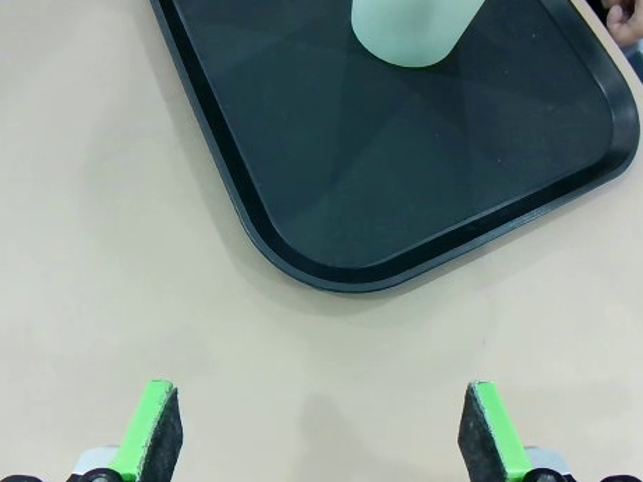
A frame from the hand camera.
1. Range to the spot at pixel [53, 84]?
Maybe 27.2 cm.
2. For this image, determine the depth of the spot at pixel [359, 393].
24.2 cm, roughly.
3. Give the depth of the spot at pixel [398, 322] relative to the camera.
The camera is 25.3 cm from the spot at pixel [398, 322].
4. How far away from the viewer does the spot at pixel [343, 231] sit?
The camera is 25.9 cm from the spot at pixel [343, 231].
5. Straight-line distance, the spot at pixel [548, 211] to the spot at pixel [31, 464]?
The distance is about 31.3 cm.
